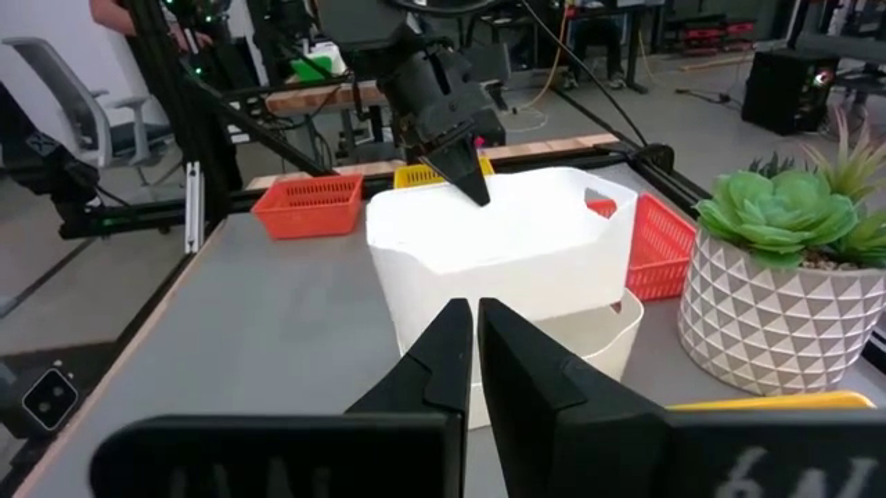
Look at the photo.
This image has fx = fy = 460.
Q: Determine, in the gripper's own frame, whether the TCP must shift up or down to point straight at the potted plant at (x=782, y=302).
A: down
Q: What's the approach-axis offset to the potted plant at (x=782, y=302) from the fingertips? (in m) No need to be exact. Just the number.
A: 0.19
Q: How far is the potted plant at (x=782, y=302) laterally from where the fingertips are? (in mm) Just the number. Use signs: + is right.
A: 230
